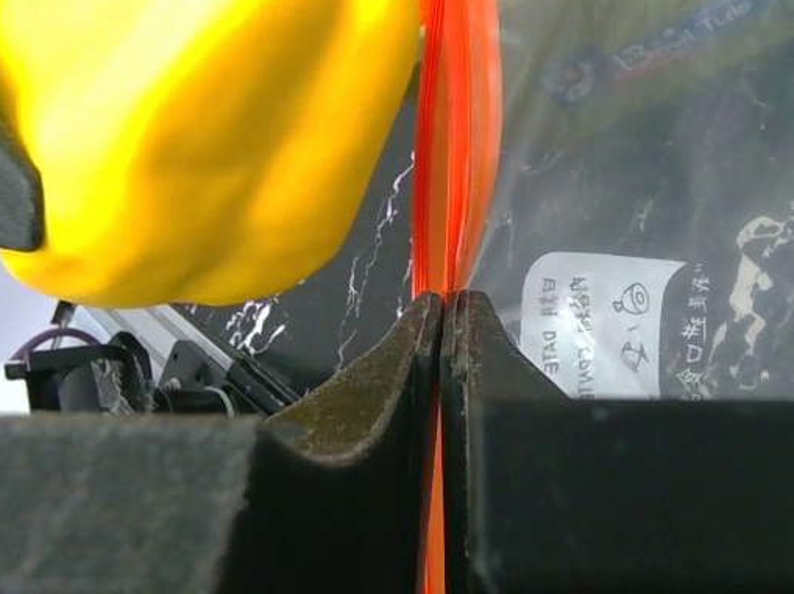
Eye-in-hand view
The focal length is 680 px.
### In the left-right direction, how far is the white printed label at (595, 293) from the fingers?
Estimate: 0.071 meters right.

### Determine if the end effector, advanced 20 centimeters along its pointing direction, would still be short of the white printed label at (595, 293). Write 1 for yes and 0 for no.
0

